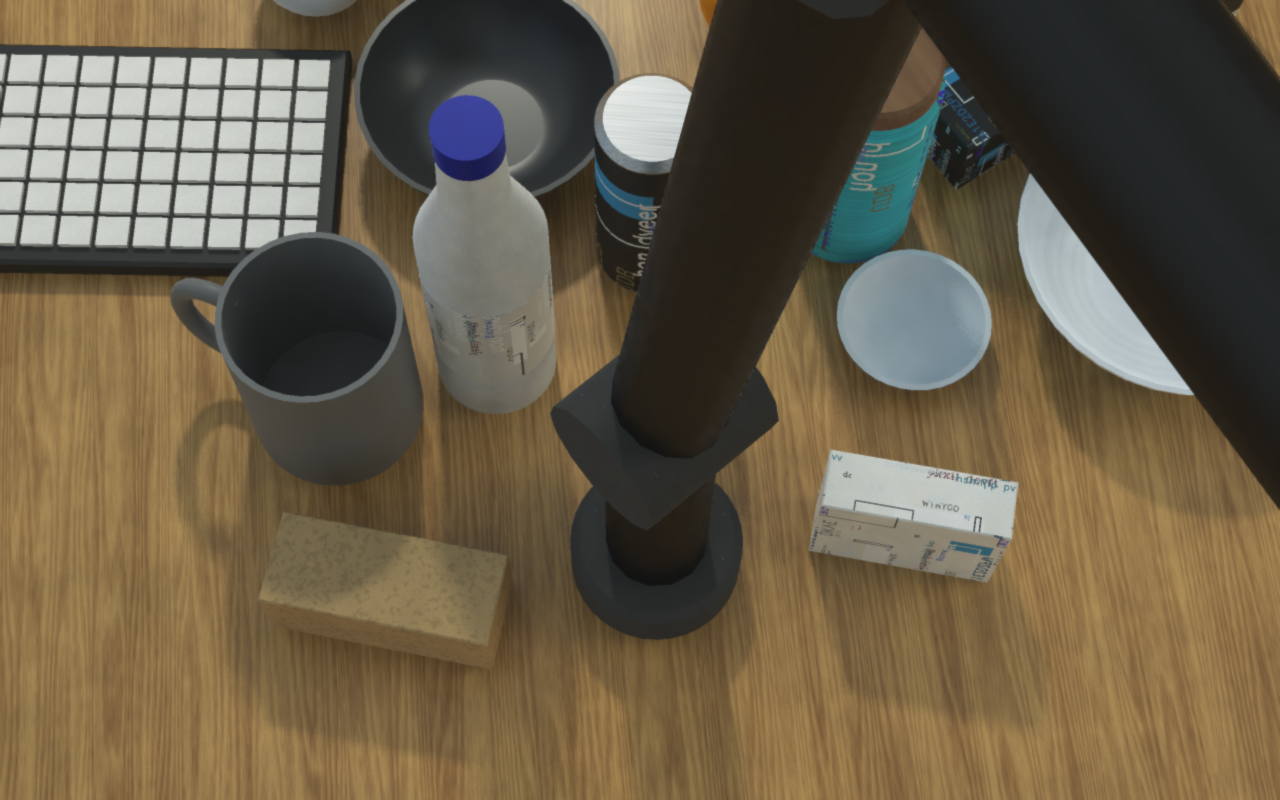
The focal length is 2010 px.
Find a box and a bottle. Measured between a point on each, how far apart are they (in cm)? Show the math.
Box: pixel (387, 590), depth ≈ 92.4 cm
Bottle: pixel (484, 265), depth ≈ 86.4 cm
Difference in the image plane ≈ 15.4 cm
Depth difference = 92.4 − 86.4 = 6.0 cm
Straight-line distance = √(difference in the image plane² + depth difference²) = √(15.4² + 6.0²) = 16.5 cm
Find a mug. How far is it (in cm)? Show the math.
Location: (314, 346)
Edge pixels: (243, 401), (400, 297)
Apparent size = √((400 − 243)² + (401 − 297)²) = 188 px
True size ≈ 8.6 cm
Depth = focal length × true size ÷ apparent size = 2010 × 8.6 ÷ 188 = 91.9 cm
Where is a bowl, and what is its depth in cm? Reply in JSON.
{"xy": [497, 63], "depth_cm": 107.7}
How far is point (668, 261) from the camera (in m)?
0.605
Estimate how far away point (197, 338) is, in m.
1.019
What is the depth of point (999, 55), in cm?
37.5
